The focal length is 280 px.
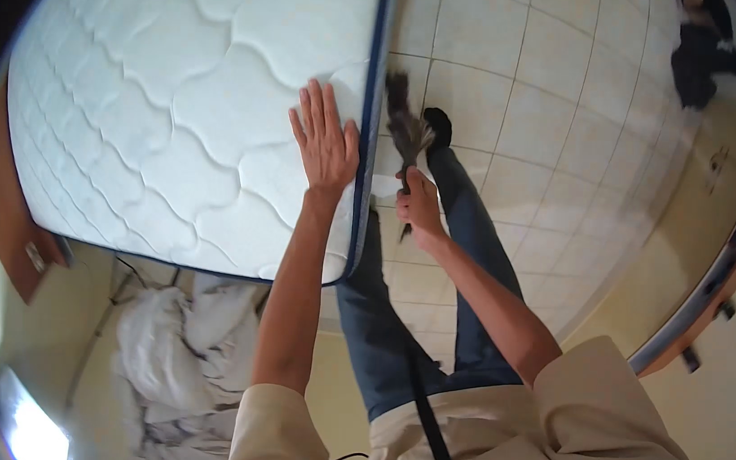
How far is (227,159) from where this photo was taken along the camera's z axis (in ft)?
1.528

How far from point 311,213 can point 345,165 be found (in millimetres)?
89

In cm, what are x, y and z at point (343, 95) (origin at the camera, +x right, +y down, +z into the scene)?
(-4.0, -20.2, 38.0)

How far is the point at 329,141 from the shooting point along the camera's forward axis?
0.396 meters

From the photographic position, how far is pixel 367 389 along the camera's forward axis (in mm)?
480

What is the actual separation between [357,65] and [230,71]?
0.706 ft

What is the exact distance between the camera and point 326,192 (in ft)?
1.371

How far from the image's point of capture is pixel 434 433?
32.0 cm

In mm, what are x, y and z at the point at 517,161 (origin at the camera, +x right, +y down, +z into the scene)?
(601, -287, 981)

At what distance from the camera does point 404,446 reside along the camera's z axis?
1.173 ft

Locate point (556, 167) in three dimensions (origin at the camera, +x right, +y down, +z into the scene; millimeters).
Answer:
(814, -284, 981)

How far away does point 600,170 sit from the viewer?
0.933 meters

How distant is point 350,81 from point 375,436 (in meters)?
0.610

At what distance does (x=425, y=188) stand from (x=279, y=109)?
27.0cm

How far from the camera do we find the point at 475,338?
0.421 metres

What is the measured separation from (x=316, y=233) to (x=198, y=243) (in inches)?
16.90

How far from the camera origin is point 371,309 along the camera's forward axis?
2.035ft
